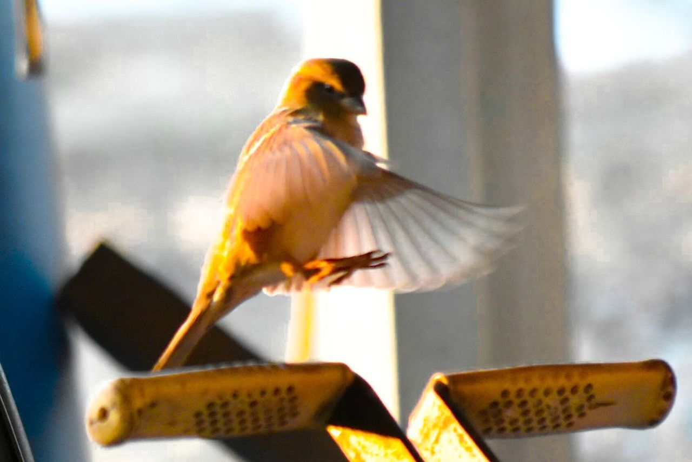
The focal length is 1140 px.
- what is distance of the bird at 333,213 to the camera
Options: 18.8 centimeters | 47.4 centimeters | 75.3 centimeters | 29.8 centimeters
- 47.4 centimeters
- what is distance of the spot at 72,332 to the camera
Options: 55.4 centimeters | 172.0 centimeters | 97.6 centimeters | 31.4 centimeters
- 55.4 centimeters
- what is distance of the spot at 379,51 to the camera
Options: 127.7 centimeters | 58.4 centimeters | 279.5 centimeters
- 58.4 centimeters
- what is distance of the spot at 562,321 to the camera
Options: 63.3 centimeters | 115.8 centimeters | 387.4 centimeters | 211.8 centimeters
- 63.3 centimeters
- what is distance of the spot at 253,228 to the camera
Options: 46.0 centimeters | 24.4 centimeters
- 46.0 centimeters
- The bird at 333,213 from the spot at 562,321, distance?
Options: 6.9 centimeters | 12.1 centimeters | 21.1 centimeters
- 21.1 centimeters
